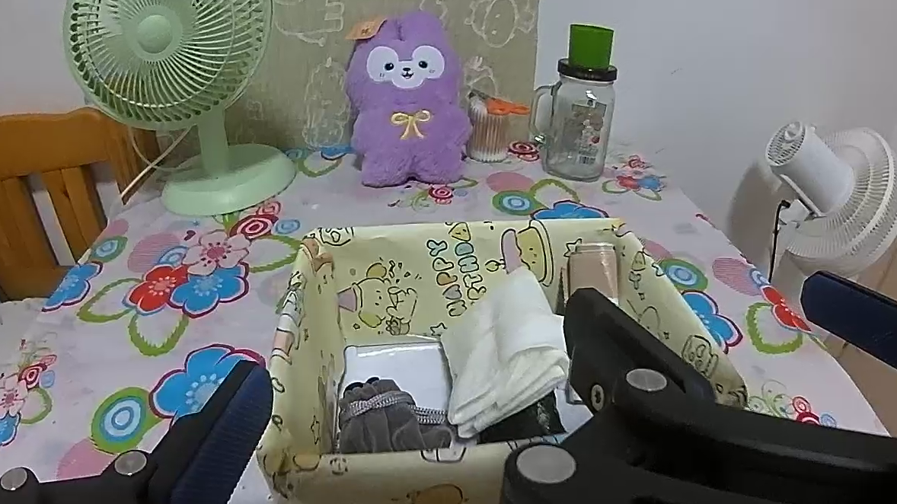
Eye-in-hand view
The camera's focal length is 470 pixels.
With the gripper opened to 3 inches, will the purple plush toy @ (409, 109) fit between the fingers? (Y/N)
N
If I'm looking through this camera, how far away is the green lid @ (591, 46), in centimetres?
roughly 47.8 centimetres
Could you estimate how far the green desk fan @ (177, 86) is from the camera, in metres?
roughly 0.359 metres
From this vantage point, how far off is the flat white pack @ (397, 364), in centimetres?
roughly 28.9 centimetres
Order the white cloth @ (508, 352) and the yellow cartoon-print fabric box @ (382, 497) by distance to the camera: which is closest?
the yellow cartoon-print fabric box
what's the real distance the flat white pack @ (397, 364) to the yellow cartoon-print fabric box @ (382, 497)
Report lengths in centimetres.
roughly 14.9 centimetres
